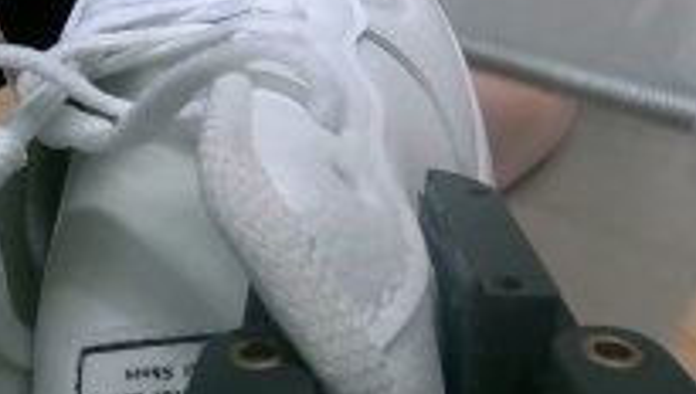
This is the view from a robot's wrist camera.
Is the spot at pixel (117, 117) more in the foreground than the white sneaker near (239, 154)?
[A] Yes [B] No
[B]

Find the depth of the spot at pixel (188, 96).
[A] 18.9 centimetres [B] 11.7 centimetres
[B]

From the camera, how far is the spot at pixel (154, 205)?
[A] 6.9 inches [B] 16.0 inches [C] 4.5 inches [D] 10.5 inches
[C]

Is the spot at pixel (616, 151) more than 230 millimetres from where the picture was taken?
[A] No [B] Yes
[B]

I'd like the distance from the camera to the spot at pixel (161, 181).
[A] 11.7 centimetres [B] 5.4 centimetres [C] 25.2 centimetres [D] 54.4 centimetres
[A]

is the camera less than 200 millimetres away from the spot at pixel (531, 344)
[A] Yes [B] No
[A]

